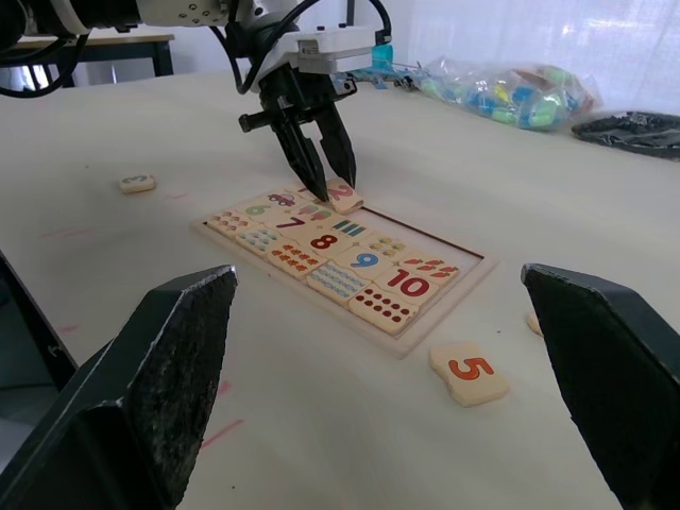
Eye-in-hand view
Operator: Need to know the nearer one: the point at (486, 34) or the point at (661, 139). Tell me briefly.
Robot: The point at (661, 139) is in front.
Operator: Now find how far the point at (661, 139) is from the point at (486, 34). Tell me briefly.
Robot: Somewhere around 46 centimeters.
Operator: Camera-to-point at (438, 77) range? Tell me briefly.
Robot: Approximately 73 centimeters.
